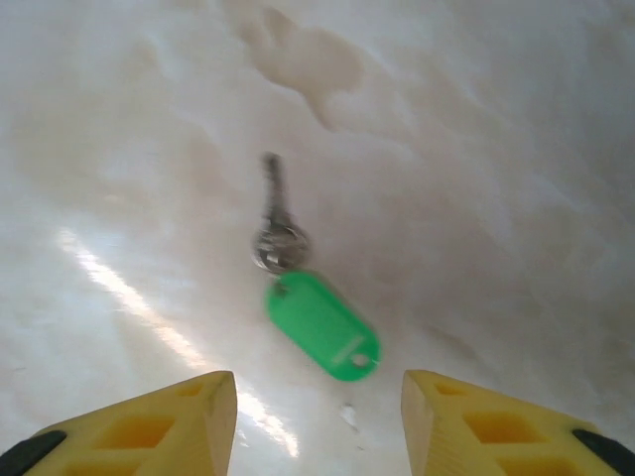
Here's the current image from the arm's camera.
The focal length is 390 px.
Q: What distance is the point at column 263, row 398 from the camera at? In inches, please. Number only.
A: 6
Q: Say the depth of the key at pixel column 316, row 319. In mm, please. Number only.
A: 138
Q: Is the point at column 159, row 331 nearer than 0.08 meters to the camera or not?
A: No
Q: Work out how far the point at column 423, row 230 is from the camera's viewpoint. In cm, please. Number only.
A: 14
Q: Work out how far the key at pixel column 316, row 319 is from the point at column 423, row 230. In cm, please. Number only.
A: 5
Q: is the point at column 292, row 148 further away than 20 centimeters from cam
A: No
